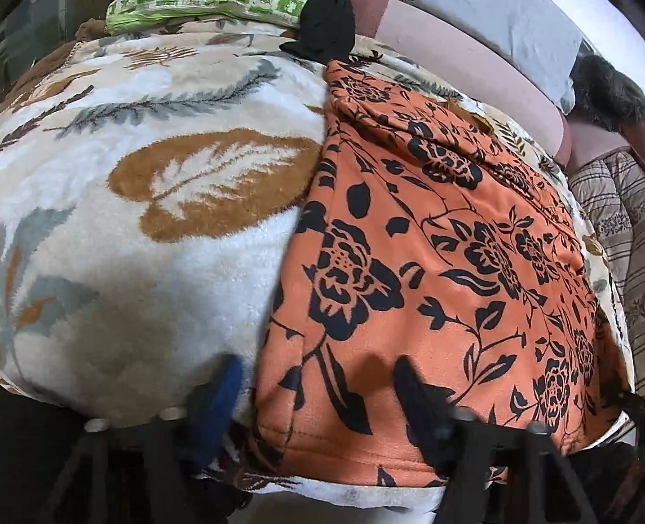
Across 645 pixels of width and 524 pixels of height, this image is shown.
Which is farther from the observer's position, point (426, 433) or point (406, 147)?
point (406, 147)

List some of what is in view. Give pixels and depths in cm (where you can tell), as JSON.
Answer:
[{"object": "orange floral garment", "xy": [429, 248]}, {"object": "leaf-patterned blanket", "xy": [136, 195], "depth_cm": 14.2}, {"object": "green pillow", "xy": [209, 2]}]

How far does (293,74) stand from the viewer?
26.9cm

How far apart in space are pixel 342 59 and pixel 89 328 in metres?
0.513

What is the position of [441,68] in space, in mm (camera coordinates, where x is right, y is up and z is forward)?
(295, 488, 514)

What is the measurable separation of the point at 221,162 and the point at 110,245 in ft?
0.311

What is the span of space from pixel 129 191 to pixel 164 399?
0.420 ft

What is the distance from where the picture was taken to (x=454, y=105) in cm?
40.7

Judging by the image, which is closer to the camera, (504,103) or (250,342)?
(250,342)

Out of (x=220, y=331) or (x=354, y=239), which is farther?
(x=354, y=239)

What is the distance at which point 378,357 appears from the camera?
0.129m

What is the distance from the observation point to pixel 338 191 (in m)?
0.185

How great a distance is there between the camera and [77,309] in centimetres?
9.8

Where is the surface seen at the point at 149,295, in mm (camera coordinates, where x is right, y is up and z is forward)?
(-85, -15, 116)

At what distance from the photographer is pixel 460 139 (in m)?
0.287

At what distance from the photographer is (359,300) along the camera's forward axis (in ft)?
0.470

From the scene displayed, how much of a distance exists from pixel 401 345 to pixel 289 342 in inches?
2.30

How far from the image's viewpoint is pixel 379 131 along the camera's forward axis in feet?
0.802
